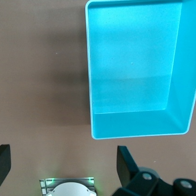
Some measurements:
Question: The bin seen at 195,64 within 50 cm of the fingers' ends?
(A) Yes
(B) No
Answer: (A)

